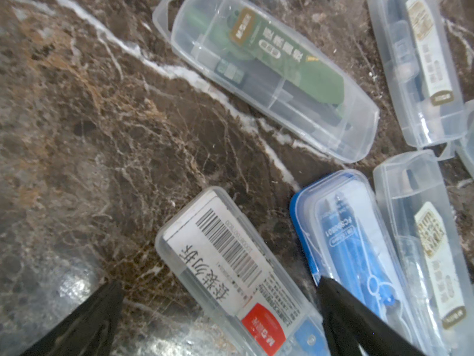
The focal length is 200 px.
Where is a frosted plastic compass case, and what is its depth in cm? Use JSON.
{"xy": [244, 49], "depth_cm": 10.4}
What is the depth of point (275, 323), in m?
0.098
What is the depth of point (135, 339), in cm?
9.8
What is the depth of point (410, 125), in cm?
13.9
